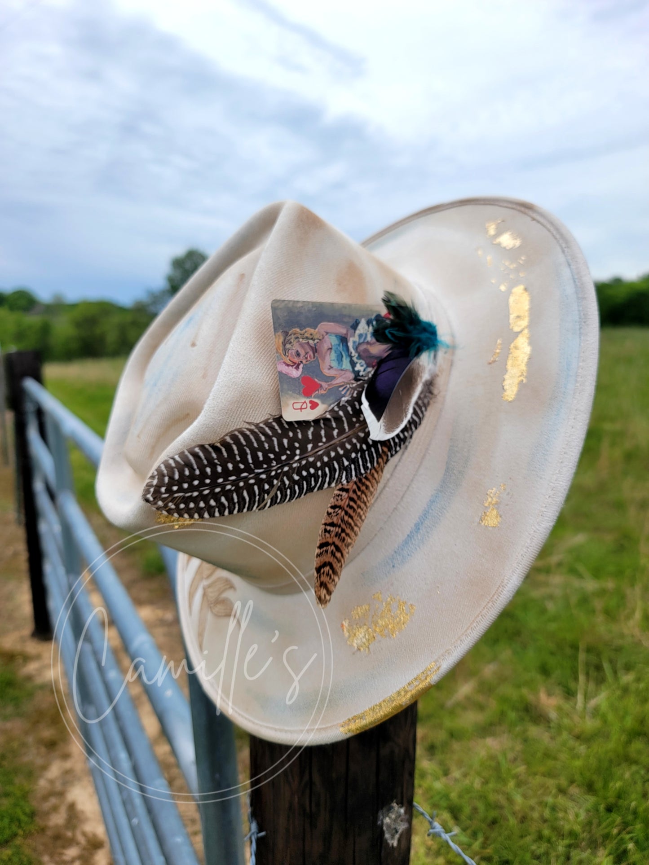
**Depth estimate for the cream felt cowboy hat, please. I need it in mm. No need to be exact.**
440

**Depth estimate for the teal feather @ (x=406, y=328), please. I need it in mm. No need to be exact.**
419

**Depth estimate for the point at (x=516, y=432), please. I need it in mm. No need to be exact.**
414

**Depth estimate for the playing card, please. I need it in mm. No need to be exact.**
392

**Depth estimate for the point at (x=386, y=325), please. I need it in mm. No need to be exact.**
413

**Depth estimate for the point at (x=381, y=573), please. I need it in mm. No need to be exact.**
435

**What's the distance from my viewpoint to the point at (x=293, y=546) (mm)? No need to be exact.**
419

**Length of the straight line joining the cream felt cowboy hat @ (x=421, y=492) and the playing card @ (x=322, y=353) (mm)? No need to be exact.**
115

